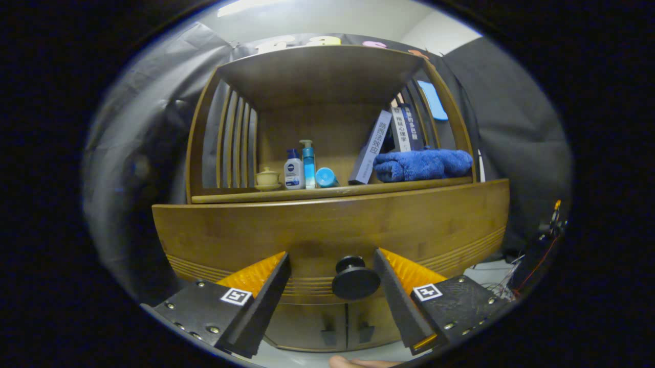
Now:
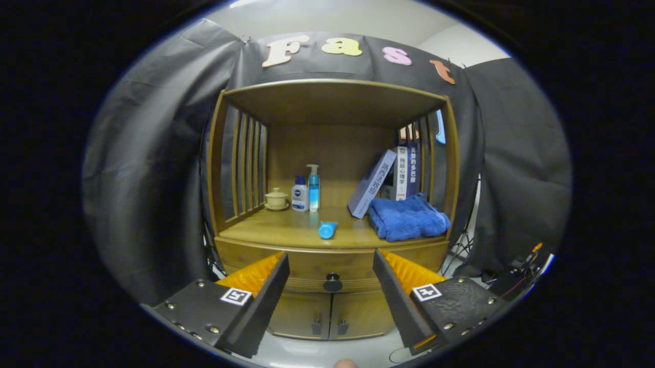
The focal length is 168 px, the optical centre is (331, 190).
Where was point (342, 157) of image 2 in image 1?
[336, 133]
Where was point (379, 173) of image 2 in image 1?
[378, 132]
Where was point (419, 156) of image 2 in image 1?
[415, 115]
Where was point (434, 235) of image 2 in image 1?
[459, 172]
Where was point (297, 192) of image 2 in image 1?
[290, 167]
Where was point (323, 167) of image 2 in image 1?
[317, 144]
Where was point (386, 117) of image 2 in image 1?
[375, 86]
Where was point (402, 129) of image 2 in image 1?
[392, 101]
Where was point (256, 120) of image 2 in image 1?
[246, 102]
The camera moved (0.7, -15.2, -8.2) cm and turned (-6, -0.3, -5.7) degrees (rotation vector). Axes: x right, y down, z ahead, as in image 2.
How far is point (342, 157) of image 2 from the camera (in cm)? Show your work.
Match in image 1: (336, 133)
Lens distortion: too large to triangulate
Estimated depth ≈ 64.4 cm
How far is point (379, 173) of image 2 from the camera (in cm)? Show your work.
Match in image 1: (378, 132)
Lens distortion: too large to triangulate
Estimated depth ≈ 48.2 cm
